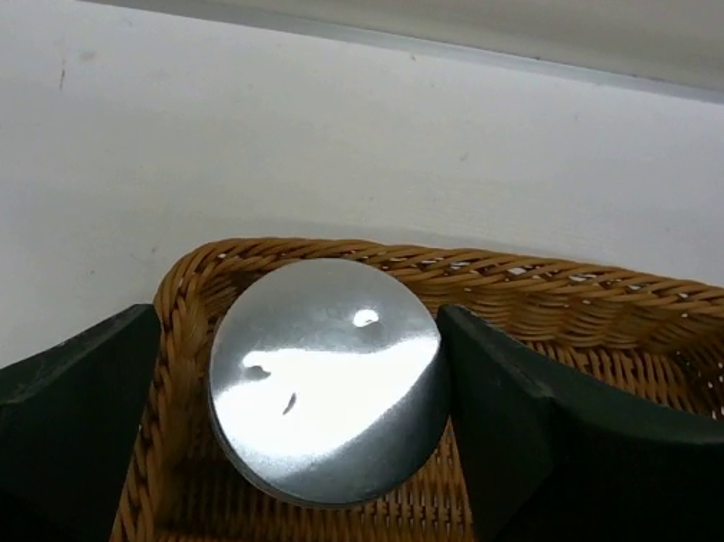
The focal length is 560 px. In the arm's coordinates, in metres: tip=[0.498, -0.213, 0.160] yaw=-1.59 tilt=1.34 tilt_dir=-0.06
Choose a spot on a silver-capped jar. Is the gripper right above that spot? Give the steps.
Silver-capped jar: at (330, 384)
Spot straight below the gripper: (294, 318)
Offset right in the picture ≈ 0.006 m
Offset up in the picture ≈ -0.022 m
Picture right, in the arm's axes = (cos(yaw), sin(yaw)) = (cos(-1.59), sin(-1.59)) = (-0.019, -1.000)
Picture up, in the arm's axes = (-sin(yaw), cos(yaw)) = (1.000, -0.019)
Move = offset right · picture right + offset up · picture up = 0.006 · (-0.019, -1.000) + (-0.022) · (1.000, -0.019) = (-0.022, -0.006) m
Target = tip + move = (0.498, -0.213) + (-0.022, -0.006) = (0.476, -0.219) m
Length of the move = √((-0.022)² + (-0.006)²) = 0.023 m
Lined up (within 0.02 m)? 0.023 ≥ 0.02, so no
